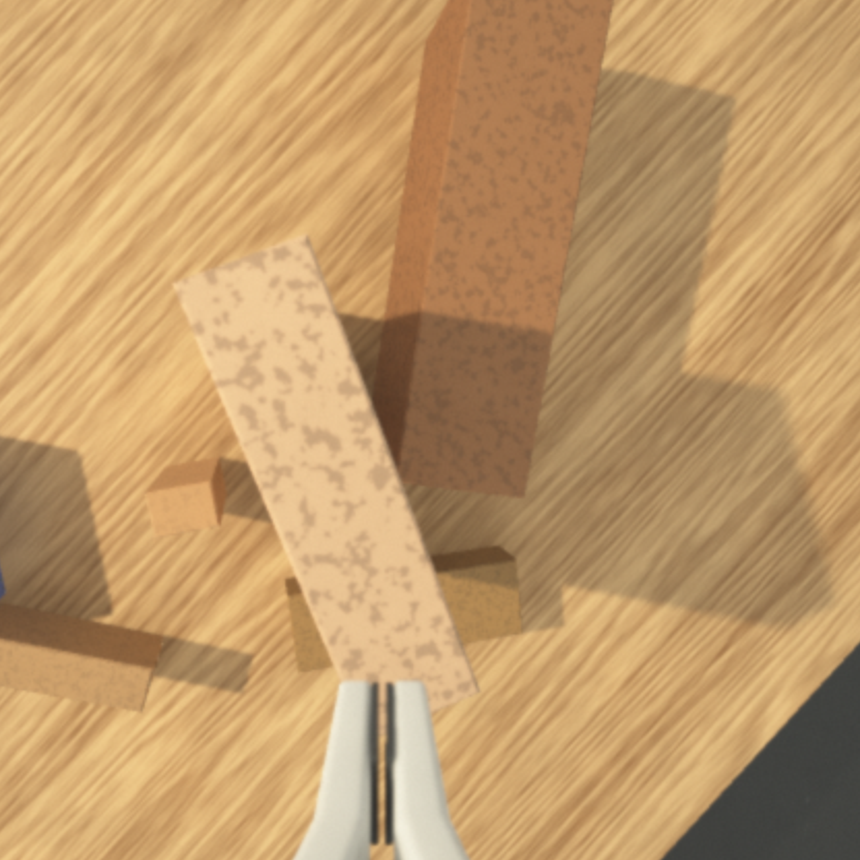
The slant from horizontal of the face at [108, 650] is 89 degrees.
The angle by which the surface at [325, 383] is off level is 0 degrees.
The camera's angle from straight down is 14 degrees.
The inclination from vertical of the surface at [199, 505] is 90 degrees.
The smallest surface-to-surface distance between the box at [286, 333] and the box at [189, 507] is 2.2 cm.
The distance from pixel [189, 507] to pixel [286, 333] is 14.5 cm.
